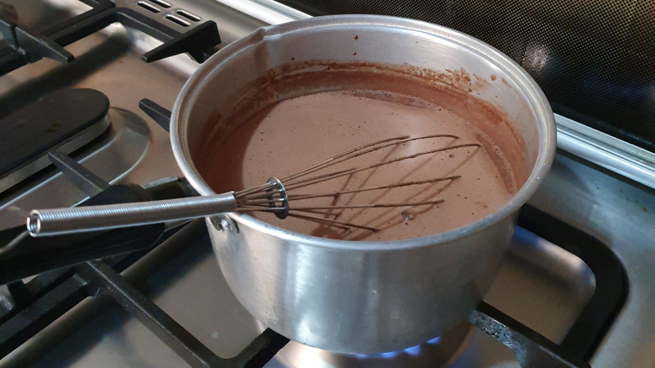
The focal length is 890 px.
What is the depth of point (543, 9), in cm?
54.4
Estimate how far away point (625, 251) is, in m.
0.522
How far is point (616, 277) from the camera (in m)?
0.501
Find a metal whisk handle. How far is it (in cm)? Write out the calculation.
Position in the image: (126, 215)
Endpoints: (27, 225), (235, 202)
Apparent size = √((235 − 27)² + (225 − 202)²) = 209 px
Actual size ≈ 8.7 cm
Distance from the camera = focal length × actual size / apparent size = 890 × 8.7 / 209 = 37.0 cm
